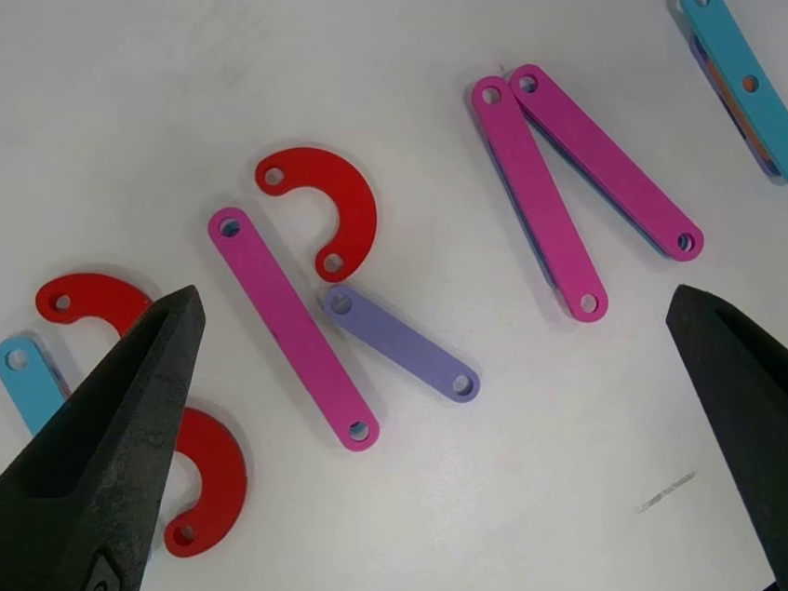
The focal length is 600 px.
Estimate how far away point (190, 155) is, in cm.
28.8
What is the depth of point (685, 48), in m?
0.314
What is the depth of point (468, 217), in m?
0.301
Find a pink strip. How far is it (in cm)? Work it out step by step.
Location: (236, 238)
Endpoints: (219, 211), (368, 447)
Apparent size = √((368 - 219)² + (447 - 211)²) = 279 px
Physical size ≈ 13.1 cm
Depth = focal length × physical size / apparent size = 600 × 13.1 / 279 = 28.2 cm
